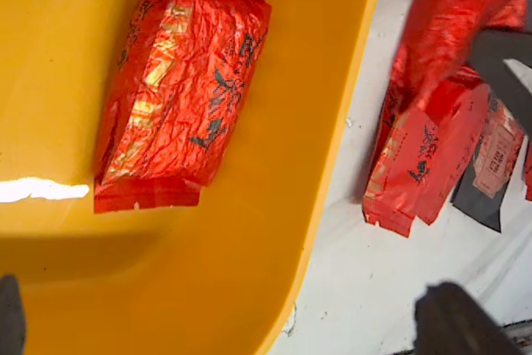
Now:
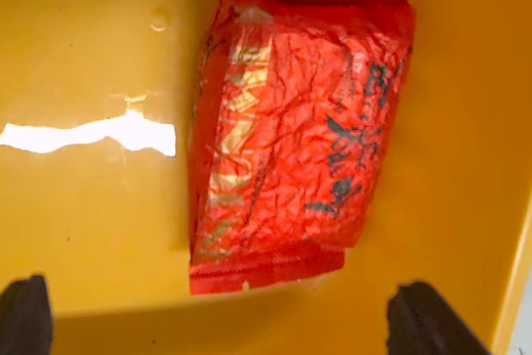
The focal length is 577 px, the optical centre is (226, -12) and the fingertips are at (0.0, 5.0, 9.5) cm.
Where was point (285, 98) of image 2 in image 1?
[193, 48]
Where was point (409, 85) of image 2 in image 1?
[262, 57]
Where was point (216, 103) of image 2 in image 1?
[148, 45]
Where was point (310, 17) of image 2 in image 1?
out of view
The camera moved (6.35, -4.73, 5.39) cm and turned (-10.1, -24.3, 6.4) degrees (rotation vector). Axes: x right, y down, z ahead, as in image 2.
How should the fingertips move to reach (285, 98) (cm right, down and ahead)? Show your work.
In image 1: (193, 48)
Lens distortion: small
Without the rotation = (193, 48) rotated by (10.1, 24.3, -6.4) degrees = (449, -66)
Parallax in x = 449 - 285 = 164 px
Pixels from centre = 449 - 226 = 223 px
Depth = (focal length · move right - pixels from centre · move ahead) / parallax = (577 · 6.35 - 223 · 5.39) / 164 = (3663.95 - 1201.97) / 164 = 2461.98 / 164 = 15.0 cm
Right of the camera ≈ 1.5 cm
Down from the camera ≈ 2.7 cm
Offset = (right, down, depth) - fingertips = (1.5, 2.7, 15.0) - (0.0, 5.0, 9.5) = (1.5, -2.3, 5.5) cm
Between the fingers? no
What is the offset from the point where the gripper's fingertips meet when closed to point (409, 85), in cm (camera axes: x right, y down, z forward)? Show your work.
In image 1: (262, 57)
Lens distortion: small
Without the rotation = (262, 57) rotated by (10.1, 24.3, -6.4) degrees = (533, -64)
Parallax in y = -64 - 85 = -149 px
Pixels from centre = -64 - (-12) = -52 px
Depth = (focal length · move down - pixels from centre · move ahead) / parallax = (577 · (-4.73) - (-52) · 5.39) / (-149) = (-2729.21 - (-280.28)) / (-149) = -2448.93 / (-149) = 16.4 cm
Right of the camera ≈ 5.2 cm
Down from the camera ≈ 2.6 cm
Offset = (right, down, depth) - fingertips = (5.2, 2.6, 16.4) - (0.0, 5.0, 9.5) = (5.2, -2.4, 6.9) cm
Between the fingers? no
